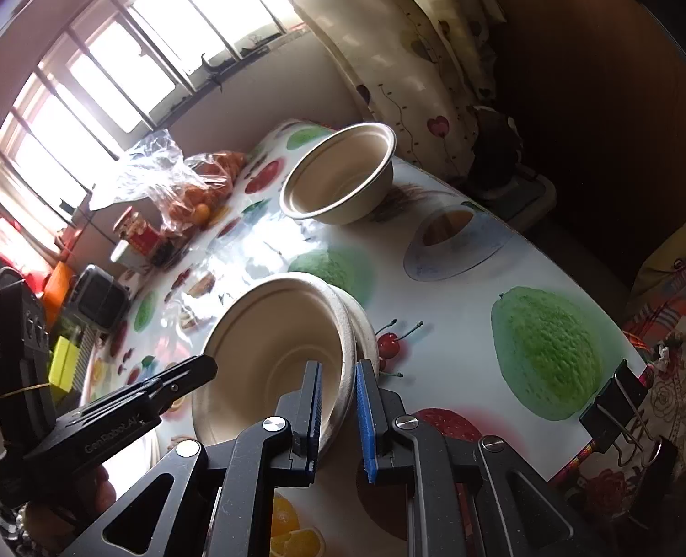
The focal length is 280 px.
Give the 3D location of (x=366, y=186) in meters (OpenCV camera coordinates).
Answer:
(0.018, -0.071, 0.211)

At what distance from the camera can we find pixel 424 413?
152 mm

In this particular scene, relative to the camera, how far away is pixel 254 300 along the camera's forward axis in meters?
0.191

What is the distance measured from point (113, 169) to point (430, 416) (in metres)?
0.716

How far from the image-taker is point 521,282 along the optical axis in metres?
0.165

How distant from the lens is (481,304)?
0.171m

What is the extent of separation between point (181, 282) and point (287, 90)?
54.8cm

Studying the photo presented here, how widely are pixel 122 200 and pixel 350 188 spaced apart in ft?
1.699

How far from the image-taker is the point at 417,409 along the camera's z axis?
0.511 ft

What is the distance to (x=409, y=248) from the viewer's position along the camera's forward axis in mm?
226

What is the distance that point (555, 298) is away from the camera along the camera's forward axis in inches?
5.84

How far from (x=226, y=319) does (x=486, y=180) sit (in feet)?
2.108

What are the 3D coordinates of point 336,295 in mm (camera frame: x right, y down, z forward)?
(-3, 9, 148)

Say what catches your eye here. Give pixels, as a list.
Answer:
- binder clip (608,414)

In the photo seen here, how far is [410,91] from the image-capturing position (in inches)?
16.33

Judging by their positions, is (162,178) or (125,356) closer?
(125,356)

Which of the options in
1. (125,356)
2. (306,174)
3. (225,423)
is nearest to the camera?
(225,423)

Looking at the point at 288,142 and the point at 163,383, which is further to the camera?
the point at 288,142
